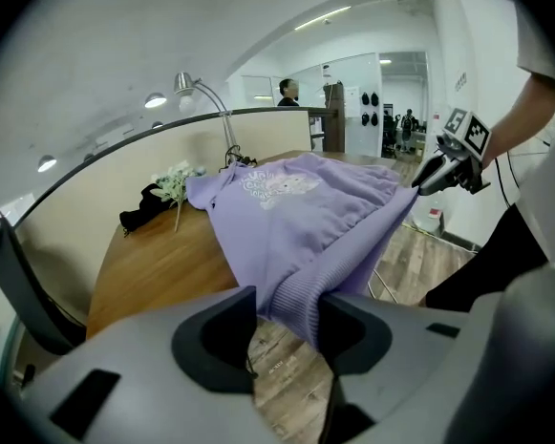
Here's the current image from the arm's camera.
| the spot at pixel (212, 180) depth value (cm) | 41 |
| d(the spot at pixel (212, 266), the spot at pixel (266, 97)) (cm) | 428 |
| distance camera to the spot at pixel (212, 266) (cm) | 19 |
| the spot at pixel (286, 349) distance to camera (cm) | 61 |
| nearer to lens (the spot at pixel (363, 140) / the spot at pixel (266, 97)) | spot at pixel (363, 140) |
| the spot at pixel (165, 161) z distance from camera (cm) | 45 |
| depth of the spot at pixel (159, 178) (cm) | 40 |
